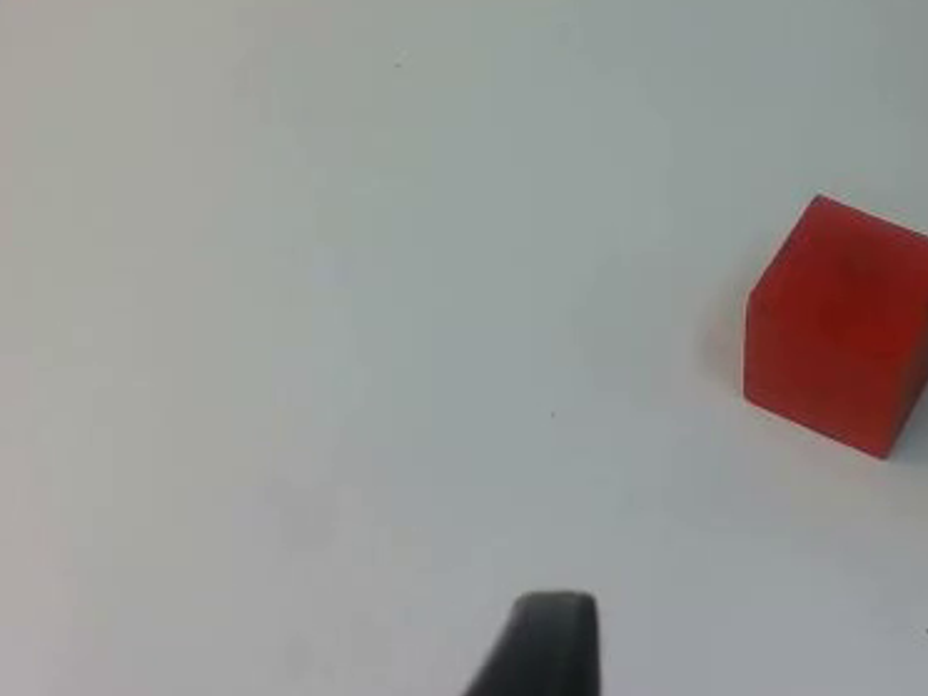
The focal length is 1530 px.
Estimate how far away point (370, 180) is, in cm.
54.0
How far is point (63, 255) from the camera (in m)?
0.521
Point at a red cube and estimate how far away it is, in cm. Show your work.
Location: (849, 308)
Opposite edges: (803, 422), (889, 223)
Apparent span = sqrt((889 - 803)^2 + (422 - 223)^2) = 217 px
True span: about 6.5 cm
Depth = focal length * true span / apparent span = 1530 * 6.5 / 217 = 45.8 cm
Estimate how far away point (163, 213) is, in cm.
53.3
